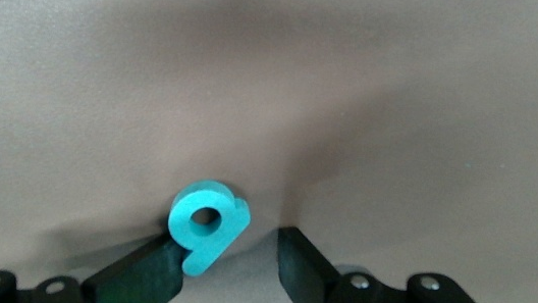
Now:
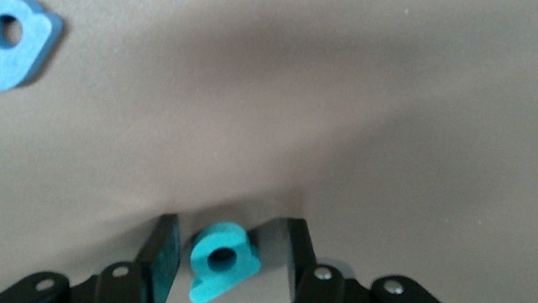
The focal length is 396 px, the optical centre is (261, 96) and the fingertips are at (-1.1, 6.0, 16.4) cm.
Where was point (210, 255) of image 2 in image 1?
[192, 216]
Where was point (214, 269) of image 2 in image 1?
[199, 234]
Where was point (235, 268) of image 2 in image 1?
[223, 228]
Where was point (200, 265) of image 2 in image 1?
[182, 231]
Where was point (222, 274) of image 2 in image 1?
[210, 237]
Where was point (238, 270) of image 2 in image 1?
[227, 229]
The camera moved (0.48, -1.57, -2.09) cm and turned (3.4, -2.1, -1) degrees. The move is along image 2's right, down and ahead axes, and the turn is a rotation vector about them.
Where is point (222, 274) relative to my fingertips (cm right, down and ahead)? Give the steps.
In image 1: (210, 237)
Lens distortion: too large to triangulate
Depth ≈ 15.5 cm
Right of the camera = (x - centre x) · depth / focal length = (222 - 261) · 15.5 / 396 = -1.5 cm
Down from the camera = (y - centre y) · depth / focal length = (274 - 96) · 15.5 / 396 = 7.0 cm
Offset = (right, down, depth) - fingertips = (-1.5, 7.0, 15.5) - (-1.1, 6.0, 16.4) = (-0.4, 1.0, -0.9) cm
Between the fingers? yes
